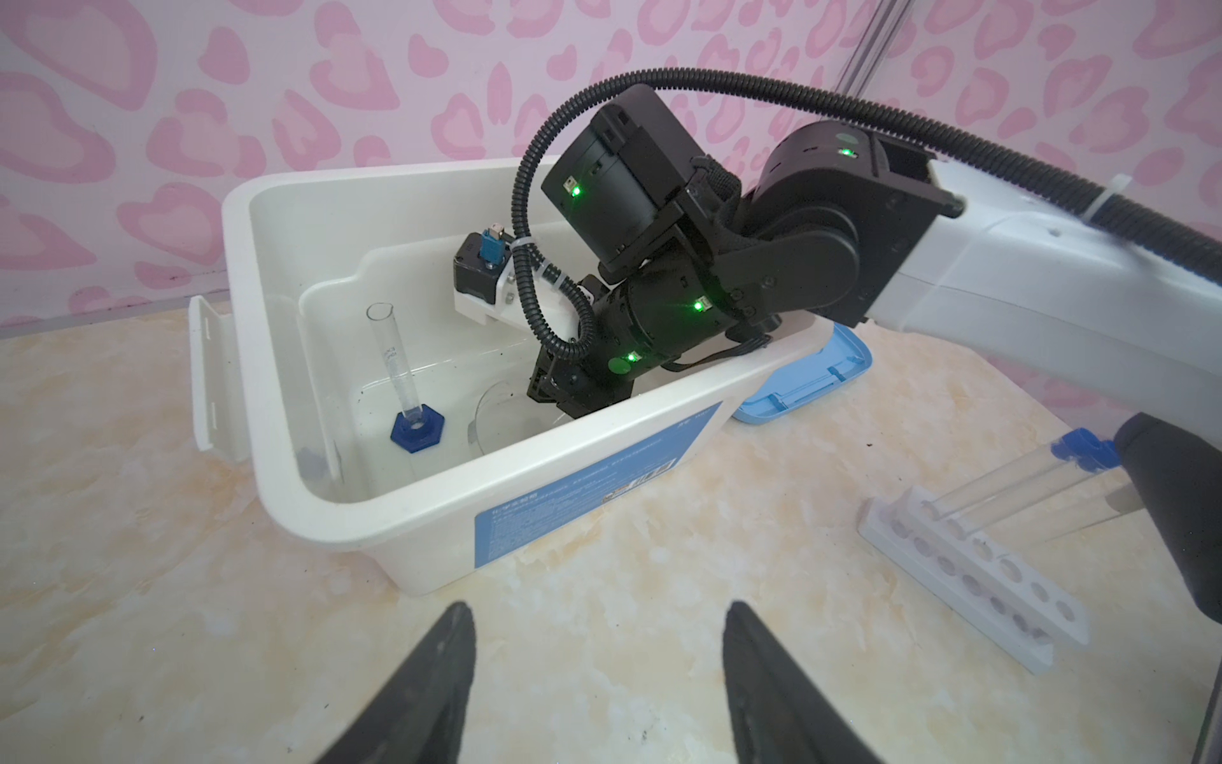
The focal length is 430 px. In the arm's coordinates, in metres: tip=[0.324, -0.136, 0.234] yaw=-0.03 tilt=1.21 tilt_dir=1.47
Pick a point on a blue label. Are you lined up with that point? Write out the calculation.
Blue label: pixel (494, 534)
Going straight down, the gripper lands at: (519, 734)
Offset right in the image ≈ -0.029 m
Offset up in the image ≈ 0.082 m
Image right, in the arm's axes = (cos(yaw), sin(yaw)) = (cos(-0.03), sin(-0.03)) = (1.000, -0.030)
Image up, in the arm's axes = (-sin(yaw), cos(yaw)) = (0.030, 1.000)
Move = offset right * image right + offset up * image up = -0.029 * (1.000, -0.030) + 0.082 * (0.030, 1.000) = (-0.027, 0.083) m
New position = tip + move = (0.324, -0.136) + (-0.027, 0.083) = (0.297, -0.053) m
Distance to move = sqrt((-0.027)^2 + 0.083^2) = 0.087 m
Lined up (within 0.02 m)? 0.087 >= 0.02, so no
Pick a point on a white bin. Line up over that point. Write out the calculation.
White bin: pixel (337, 240)
Going straight down, the gripper lands at: (519, 734)
Offset right in the image ≈ -0.161 m
Offset up in the image ≈ 0.241 m
Image right, in the arm's axes = (cos(yaw), sin(yaw)) = (cos(-0.03), sin(-0.03)) = (1.000, -0.030)
Image up, in the arm's axes = (-sin(yaw), cos(yaw)) = (0.030, 1.000)
Move = offset right * image right + offset up * image up = -0.161 * (1.000, -0.030) + 0.241 * (0.030, 1.000) = (-0.154, 0.246) m
New position = tip + move = (0.324, -0.136) + (-0.154, 0.246) = (0.170, 0.110) m
Distance to move = sqrt((-0.154)^2 + 0.246^2) = 0.290 m
Lined up to begin with (within 0.02 m)? 0.290 >= 0.02, so no
